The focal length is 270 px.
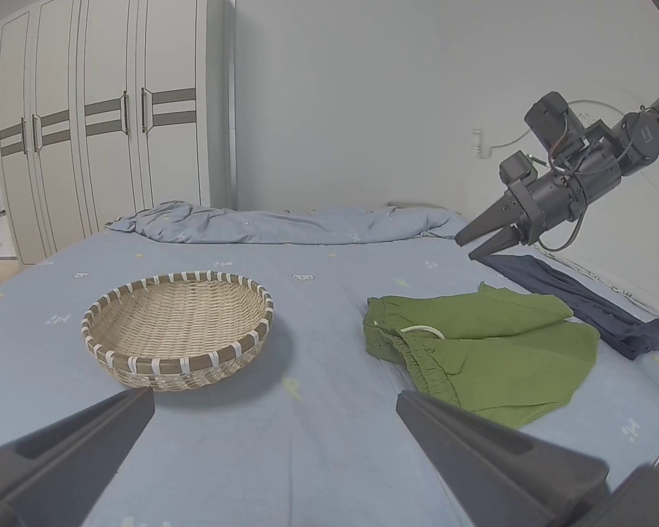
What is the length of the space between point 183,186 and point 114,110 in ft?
1.954

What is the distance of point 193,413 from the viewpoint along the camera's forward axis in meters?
0.258

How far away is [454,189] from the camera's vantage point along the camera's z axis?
5.888 feet

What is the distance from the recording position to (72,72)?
0.835 meters

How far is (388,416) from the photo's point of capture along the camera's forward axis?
297 mm

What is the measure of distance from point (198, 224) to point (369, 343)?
787 millimetres

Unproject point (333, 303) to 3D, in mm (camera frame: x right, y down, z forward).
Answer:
(10, 80, 543)

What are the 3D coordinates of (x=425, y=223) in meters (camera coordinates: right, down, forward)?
(0.411, -0.167, 1.131)

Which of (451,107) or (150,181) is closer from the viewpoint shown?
(150,181)

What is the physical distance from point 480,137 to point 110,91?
6.860ft

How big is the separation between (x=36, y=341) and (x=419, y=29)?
100.58 inches

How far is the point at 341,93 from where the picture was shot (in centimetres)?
168.0

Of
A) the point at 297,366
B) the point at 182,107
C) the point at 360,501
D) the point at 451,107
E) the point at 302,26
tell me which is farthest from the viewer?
the point at 451,107

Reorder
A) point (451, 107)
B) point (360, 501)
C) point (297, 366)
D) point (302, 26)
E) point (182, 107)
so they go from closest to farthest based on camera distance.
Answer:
point (360, 501) < point (297, 366) < point (182, 107) < point (302, 26) < point (451, 107)

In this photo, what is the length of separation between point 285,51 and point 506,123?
56.05 inches

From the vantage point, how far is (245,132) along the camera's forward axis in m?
1.656

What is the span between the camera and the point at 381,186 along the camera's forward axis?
198.2 cm

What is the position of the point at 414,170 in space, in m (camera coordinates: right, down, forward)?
(0.669, -0.705, 1.987)

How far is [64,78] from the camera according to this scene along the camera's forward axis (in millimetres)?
831

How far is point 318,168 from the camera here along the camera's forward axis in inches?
72.80

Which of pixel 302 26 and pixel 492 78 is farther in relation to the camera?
pixel 302 26

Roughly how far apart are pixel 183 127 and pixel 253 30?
0.956 metres
